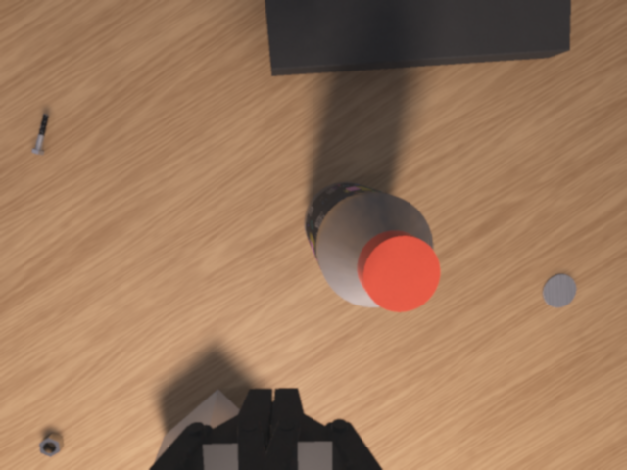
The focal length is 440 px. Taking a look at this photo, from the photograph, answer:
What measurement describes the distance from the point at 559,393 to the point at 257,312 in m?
0.241

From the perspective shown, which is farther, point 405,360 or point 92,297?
point 405,360

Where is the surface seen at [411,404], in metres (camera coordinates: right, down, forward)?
(0.074, 0.127, 0.331)

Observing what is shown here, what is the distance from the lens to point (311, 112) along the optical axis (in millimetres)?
287

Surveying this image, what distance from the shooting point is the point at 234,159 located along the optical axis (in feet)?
0.944

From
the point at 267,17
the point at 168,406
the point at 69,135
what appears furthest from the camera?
the point at 168,406

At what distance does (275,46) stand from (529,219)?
0.685 ft

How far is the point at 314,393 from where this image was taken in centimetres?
32.2

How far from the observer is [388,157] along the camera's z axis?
29.7cm

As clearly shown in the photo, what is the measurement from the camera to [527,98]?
299mm

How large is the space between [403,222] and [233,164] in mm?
140

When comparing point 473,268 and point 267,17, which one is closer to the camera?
point 267,17

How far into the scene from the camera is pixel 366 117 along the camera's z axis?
291 millimetres

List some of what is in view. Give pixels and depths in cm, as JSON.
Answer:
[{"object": "bottle", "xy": [372, 247], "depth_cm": 16.9}, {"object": "nut", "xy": [48, 447], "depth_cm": 30.7}, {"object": "coin", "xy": [558, 290], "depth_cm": 32.4}, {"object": "bolt", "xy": [41, 135], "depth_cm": 27.0}]

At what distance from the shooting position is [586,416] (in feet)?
1.139

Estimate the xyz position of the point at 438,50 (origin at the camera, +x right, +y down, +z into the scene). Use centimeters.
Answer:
(7.5, -11.0, 26.5)

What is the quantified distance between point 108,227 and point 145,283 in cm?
4.4

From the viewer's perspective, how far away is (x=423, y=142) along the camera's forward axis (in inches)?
11.71
